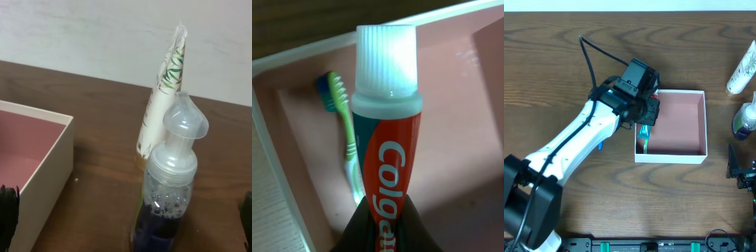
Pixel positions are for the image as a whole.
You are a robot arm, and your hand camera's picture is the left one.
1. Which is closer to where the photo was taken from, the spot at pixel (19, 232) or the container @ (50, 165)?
The spot at pixel (19, 232).
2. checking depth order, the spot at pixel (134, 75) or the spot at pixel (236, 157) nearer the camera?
The spot at pixel (236, 157).
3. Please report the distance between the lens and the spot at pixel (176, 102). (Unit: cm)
Approx. 19.0 centimeters.
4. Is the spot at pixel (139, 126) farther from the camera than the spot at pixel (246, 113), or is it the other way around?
The spot at pixel (246, 113).
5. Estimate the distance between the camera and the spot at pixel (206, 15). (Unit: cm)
Approx. 47.4 centimeters.
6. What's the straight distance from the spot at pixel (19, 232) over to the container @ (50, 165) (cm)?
Approx. 6.4 centimeters.
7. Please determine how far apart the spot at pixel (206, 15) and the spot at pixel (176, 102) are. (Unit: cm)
Approx. 37.8 centimeters.
